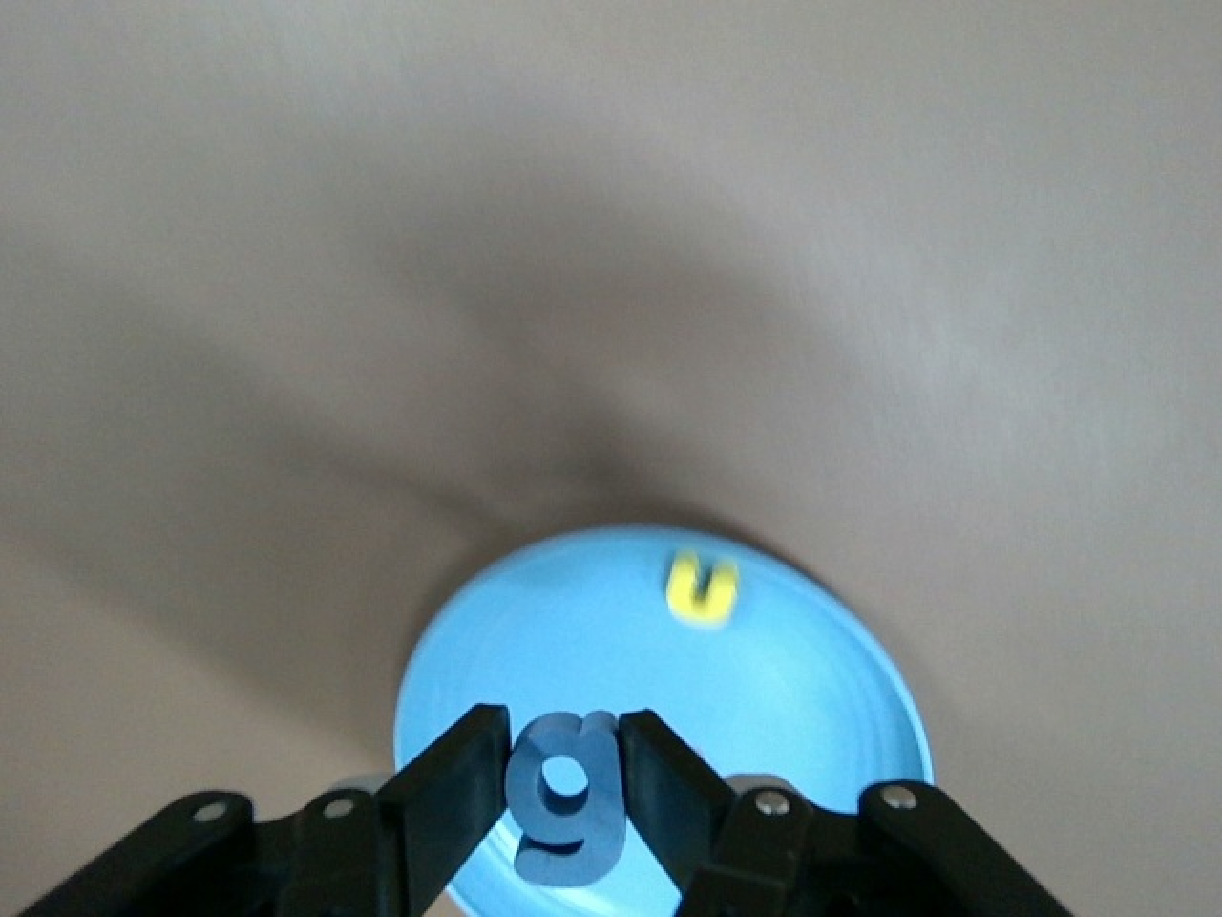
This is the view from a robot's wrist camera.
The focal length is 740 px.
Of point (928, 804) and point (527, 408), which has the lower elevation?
point (527, 408)

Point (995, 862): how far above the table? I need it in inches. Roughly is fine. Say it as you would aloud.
seven inches

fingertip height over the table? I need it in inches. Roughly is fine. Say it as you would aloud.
four inches

